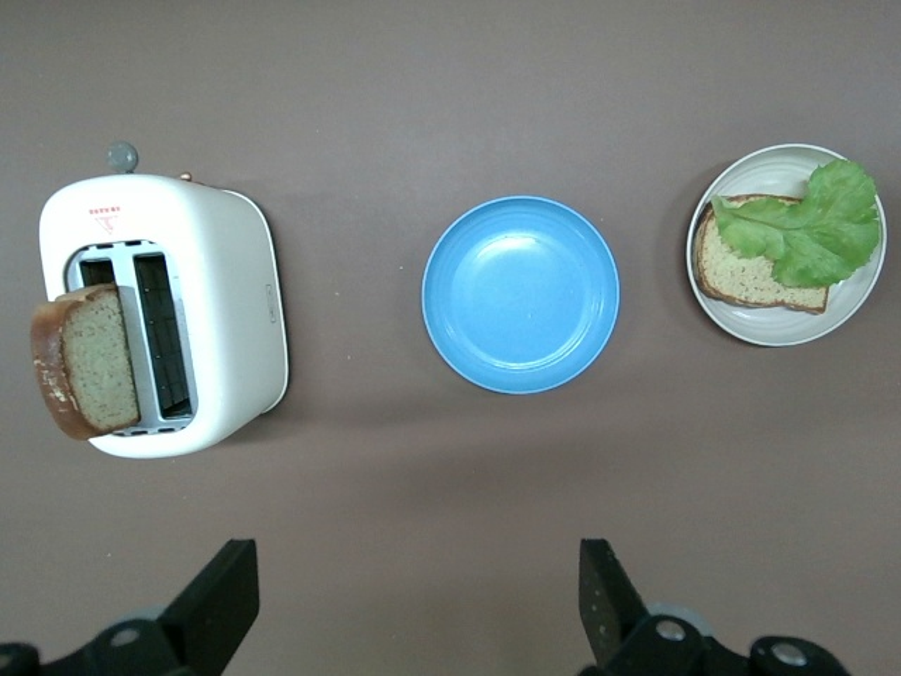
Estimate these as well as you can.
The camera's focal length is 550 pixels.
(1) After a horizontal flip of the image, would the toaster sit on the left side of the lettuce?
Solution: no
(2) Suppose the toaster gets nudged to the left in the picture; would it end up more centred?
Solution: no
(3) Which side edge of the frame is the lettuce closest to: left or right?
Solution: right
